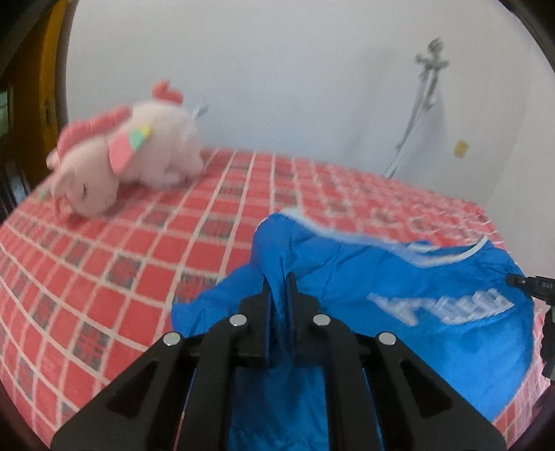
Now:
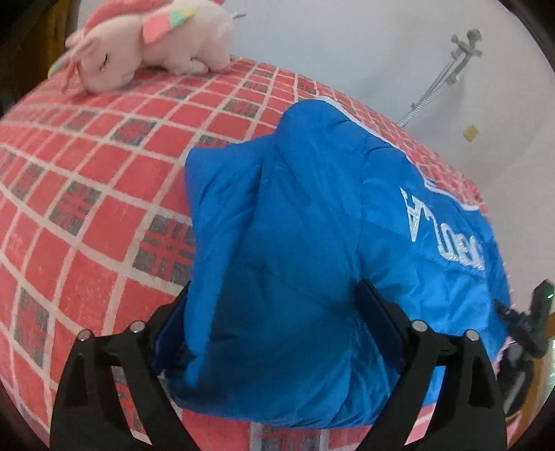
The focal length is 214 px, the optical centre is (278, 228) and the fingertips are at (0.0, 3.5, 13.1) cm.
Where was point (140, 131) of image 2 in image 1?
[129, 271]
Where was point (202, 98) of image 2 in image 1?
[180, 222]
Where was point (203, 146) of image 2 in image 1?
[181, 295]
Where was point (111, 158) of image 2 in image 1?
[111, 302]
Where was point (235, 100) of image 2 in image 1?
[210, 218]
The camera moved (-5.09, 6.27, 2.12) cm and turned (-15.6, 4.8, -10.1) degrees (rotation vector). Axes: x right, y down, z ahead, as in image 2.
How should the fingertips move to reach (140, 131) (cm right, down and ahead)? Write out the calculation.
Match in image 1: (129, 271)
Lens distortion: too large to triangulate
Estimated depth ≈ 16.5 cm
Right of the camera ≈ -14.0 cm
Down from the camera ≈ -9.8 cm
From the fingertips = (right, down, depth) - fingertips = (-14.0, -9.8, 16.5) - (0.0, 3.5, 13.1) = (-14.0, -13.3, 3.4) cm
Between the fingers? no
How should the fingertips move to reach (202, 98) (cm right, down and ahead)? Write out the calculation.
Match in image 1: (180, 222)
Lens distortion: too large to triangulate
Estimated depth ≈ 22.6 cm
Right of the camera ≈ -9.9 cm
Down from the camera ≈ -16.9 cm
From the fingertips = (right, down, depth) - fingertips = (-9.9, -16.9, 22.6) - (0.0, 3.5, 13.1) = (-9.9, -20.4, 9.5) cm
Between the fingers? no
